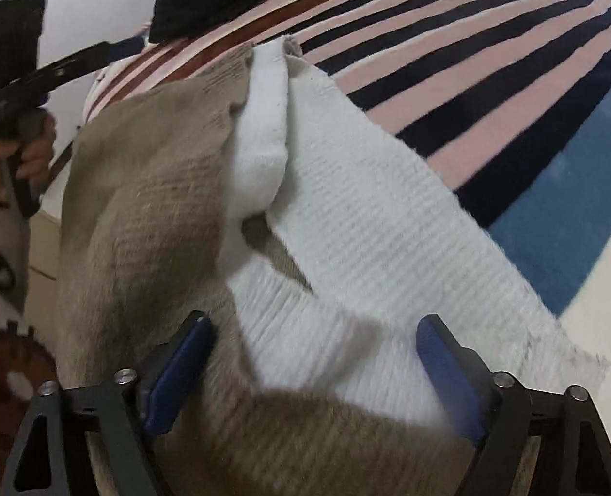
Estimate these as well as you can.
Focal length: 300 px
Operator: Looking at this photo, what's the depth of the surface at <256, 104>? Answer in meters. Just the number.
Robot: 0.172
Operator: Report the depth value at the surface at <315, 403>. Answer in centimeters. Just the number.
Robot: 9.8
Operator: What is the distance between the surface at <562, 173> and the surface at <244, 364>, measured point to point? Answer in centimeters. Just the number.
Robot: 21.9
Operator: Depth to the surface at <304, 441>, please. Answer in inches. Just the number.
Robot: 3.6
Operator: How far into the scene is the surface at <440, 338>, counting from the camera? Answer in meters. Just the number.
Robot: 0.092
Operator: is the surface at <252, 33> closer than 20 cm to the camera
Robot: nope
